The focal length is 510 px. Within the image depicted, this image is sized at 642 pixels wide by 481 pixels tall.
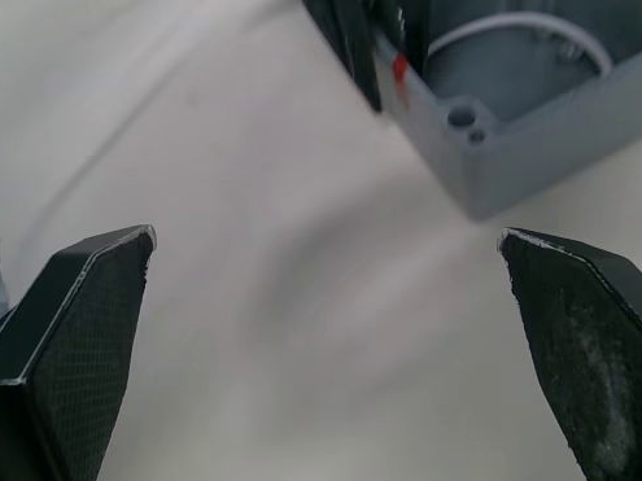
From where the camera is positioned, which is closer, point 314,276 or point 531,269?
point 531,269

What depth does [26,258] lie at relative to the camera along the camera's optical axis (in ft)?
0.70

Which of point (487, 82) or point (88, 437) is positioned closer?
point (88, 437)

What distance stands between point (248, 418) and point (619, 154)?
0.461 feet

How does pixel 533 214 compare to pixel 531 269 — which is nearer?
pixel 531 269

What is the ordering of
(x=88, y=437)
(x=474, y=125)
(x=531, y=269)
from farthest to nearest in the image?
(x=474, y=125)
(x=531, y=269)
(x=88, y=437)

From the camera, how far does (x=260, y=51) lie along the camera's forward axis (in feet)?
0.74

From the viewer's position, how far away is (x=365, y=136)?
18.9 cm

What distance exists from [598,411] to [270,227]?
126 millimetres

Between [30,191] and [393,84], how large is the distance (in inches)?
6.96

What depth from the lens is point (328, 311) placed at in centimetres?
16.4

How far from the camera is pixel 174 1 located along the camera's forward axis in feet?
0.86

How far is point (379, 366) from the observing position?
15.1cm

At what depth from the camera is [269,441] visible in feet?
0.50

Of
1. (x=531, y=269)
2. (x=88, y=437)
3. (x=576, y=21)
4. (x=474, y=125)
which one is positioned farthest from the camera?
(x=576, y=21)

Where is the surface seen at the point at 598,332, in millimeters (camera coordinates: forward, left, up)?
(74, -39, -13)

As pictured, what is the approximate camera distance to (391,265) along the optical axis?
16.5cm

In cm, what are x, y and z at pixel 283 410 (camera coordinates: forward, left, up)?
(15.4, 1.1, -5.1)

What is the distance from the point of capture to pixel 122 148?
22.5 centimetres

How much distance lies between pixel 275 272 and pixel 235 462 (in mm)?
60

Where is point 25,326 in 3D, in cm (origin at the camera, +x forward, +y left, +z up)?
(6.2, 3.7, -1.1)

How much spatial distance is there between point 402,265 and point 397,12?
0.08 meters

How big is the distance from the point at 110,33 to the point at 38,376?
0.26m
